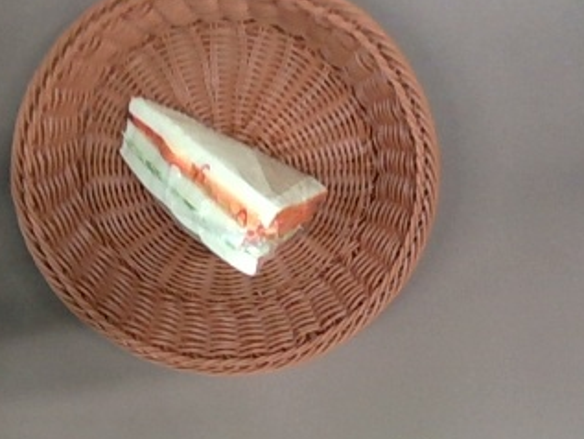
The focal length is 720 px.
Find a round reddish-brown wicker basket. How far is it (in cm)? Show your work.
Location: (363, 255)
Endpoints: (51, 51), (402, 285)
Span in pixels = sqrt((402 - 51)^2 + (285 - 51)^2) = 422 px
Actual span ≈ 29.0 cm
Distance from the camera = focal length * actual span / span in pixels = 720 * 29.0 / 422 = 49.5 cm
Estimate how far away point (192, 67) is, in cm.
50.1
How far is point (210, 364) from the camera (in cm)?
53.6
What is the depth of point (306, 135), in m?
0.52
